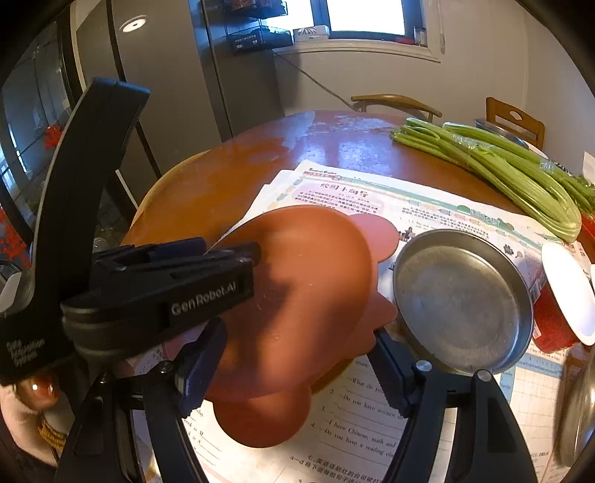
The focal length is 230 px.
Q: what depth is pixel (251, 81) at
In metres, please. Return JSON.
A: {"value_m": 0.809}
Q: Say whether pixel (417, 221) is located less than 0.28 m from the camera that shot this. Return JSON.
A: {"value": true}
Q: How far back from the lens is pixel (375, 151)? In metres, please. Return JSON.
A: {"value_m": 0.346}
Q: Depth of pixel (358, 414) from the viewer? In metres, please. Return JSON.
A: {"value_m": 0.114}
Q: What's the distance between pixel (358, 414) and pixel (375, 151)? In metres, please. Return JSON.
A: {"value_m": 0.380}
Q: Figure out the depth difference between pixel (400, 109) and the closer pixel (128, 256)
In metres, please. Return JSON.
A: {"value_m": 0.835}
